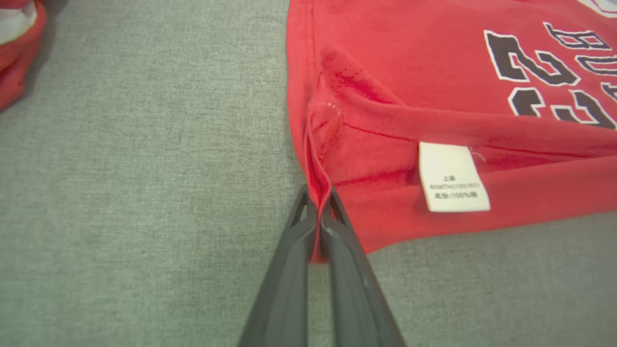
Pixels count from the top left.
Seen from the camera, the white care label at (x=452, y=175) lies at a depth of 109 mm.
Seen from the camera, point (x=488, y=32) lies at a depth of 173 mm.
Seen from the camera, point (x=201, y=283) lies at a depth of 96 mm.
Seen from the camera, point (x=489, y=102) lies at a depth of 147 mm.
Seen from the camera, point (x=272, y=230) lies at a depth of 106 mm.
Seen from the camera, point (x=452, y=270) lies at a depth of 113 mm.
